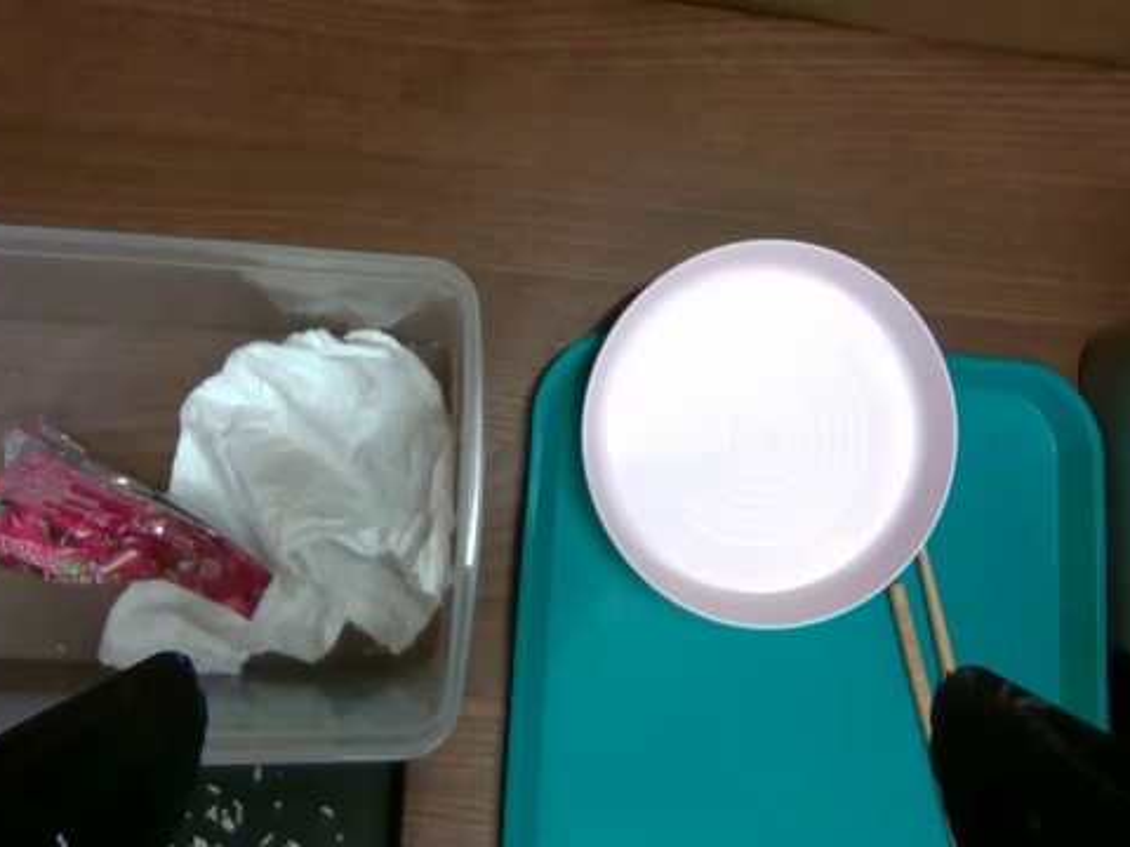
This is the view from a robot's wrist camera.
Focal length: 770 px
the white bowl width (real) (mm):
186
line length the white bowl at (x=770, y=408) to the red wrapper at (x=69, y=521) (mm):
328
